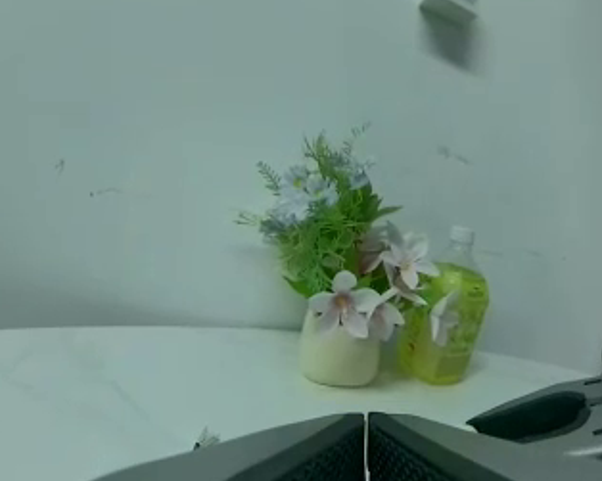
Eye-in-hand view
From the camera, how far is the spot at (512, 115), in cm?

roughly 43.2 cm

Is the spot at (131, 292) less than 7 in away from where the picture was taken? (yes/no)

no

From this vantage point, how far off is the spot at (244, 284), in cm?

roughly 43.2 cm

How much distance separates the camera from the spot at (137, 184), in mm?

roughly 394 mm

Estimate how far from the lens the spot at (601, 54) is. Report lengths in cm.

roughly 42.3 cm

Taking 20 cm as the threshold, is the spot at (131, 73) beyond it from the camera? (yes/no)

yes

